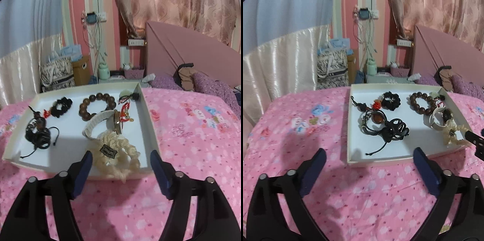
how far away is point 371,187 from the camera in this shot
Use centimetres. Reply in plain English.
Approximately 18.3 cm.
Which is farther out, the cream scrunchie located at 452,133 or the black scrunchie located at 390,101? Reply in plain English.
Looks like the black scrunchie.
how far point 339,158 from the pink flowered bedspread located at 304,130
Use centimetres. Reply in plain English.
approx 11.5 cm
